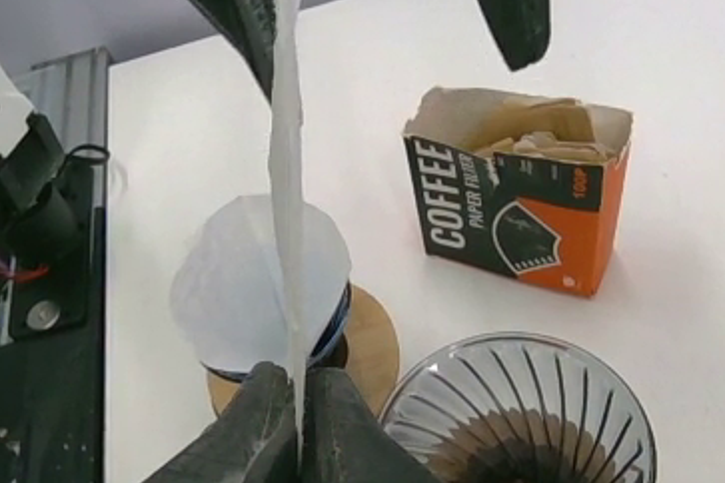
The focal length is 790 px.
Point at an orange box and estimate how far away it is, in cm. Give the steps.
Position in the image: (516, 172)
Edges: (410, 166), (620, 205)
Apparent size = √((620 - 410)² + (205 - 166)²) = 214 px
Actual size ≈ 14.1 cm
Depth = focal length · actual size / apparent size = 790 · 14.1 / 214 = 52.1 cm
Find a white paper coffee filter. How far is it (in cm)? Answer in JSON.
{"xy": [228, 286], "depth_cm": 40.6}
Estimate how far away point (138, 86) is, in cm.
84.5
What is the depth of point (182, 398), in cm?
59.7
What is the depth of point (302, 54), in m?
0.816
